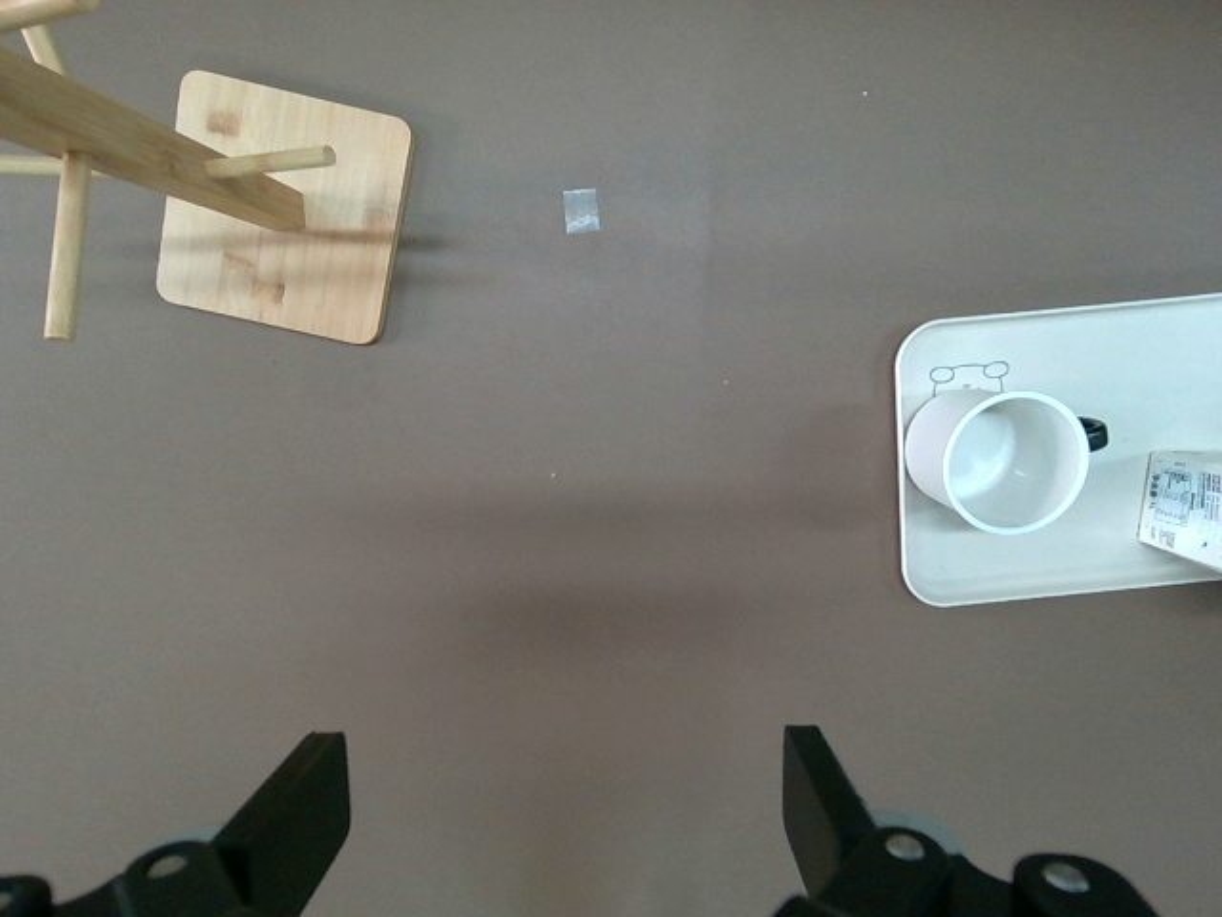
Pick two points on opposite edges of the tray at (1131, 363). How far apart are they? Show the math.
Actual span ≈ 22.3 cm
Edge pixels: (1050, 309), (1076, 593)
Span in pixels = √((1076 − 1050)² + (593 − 309)²) = 285 px
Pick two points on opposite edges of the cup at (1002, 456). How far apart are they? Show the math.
Actual span ≈ 11.5 cm
Edge pixels: (917, 414), (1077, 494)
Span in pixels = √((1077 − 917)² + (494 − 414)²) = 179 px
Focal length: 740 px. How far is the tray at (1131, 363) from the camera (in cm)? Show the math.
Distance from the camera = focal length × actual span / span in pixels = 740 × 22.3 / 285 = 57.9 cm
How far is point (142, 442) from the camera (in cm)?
55.3
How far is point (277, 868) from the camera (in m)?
0.119
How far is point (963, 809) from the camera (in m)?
0.608
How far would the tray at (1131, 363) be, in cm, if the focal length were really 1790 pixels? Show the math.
Distance from the camera = focal length × actual span / span in pixels = 1790 × 22.3 / 285 = 140.1 cm
